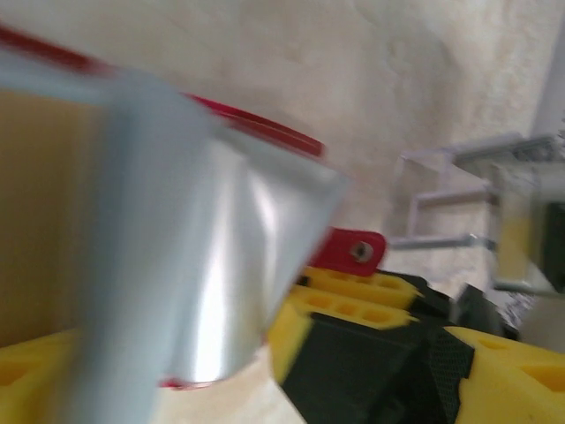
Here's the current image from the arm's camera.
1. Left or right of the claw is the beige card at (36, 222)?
Left
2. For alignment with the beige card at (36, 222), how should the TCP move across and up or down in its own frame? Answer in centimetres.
6.3 centimetres left; 3.1 centimetres up
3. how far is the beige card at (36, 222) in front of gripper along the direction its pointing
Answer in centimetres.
About 0.9 centimetres
